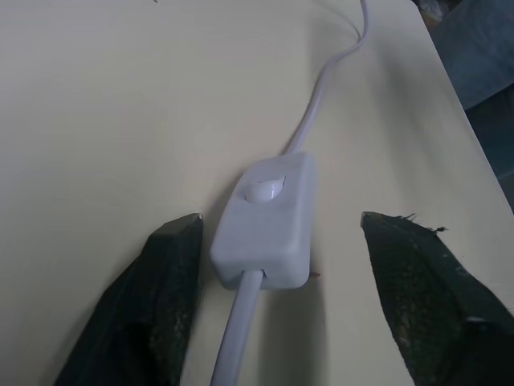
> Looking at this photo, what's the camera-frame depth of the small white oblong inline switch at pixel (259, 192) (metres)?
0.096 m
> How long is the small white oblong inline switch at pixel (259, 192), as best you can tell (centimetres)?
1.2 cm
